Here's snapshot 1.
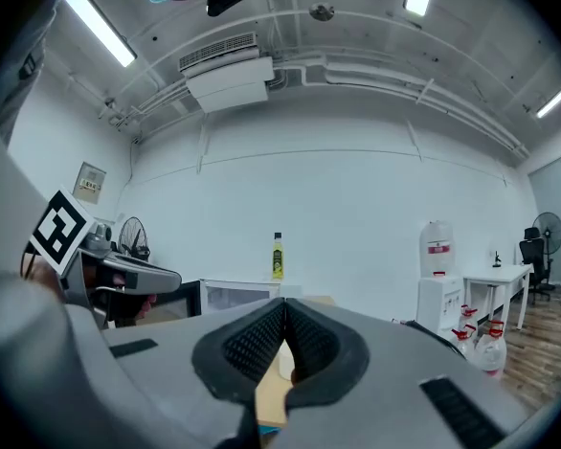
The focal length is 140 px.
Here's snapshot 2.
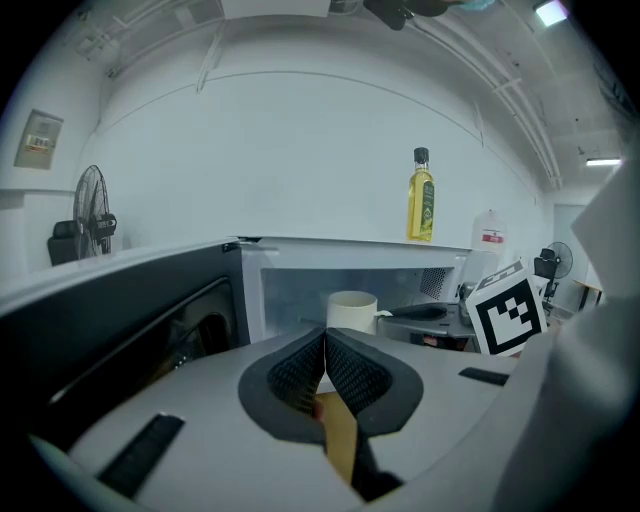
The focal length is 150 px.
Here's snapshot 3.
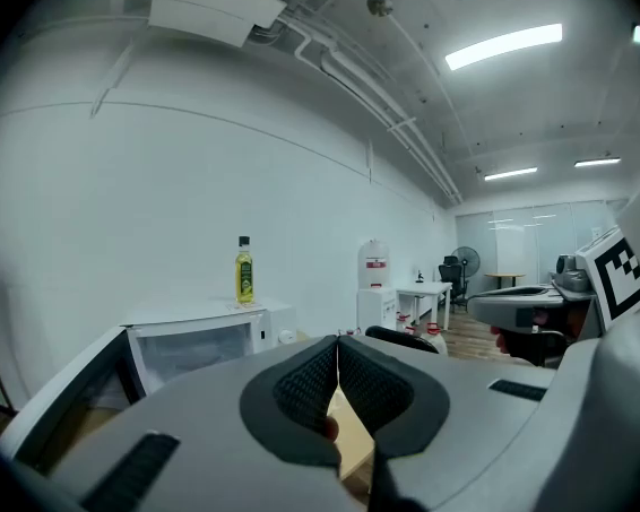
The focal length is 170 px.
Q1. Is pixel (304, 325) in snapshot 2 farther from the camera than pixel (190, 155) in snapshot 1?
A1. no

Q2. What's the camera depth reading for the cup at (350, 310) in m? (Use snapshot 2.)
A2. 0.20 m

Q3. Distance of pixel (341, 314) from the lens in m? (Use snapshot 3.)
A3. 1.54 m

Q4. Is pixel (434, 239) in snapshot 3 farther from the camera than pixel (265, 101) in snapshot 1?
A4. yes

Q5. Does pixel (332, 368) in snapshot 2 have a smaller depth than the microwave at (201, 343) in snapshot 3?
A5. yes

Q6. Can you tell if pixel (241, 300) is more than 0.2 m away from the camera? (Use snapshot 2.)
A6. no

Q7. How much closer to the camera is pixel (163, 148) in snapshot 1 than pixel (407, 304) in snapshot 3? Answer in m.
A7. 0.57 m

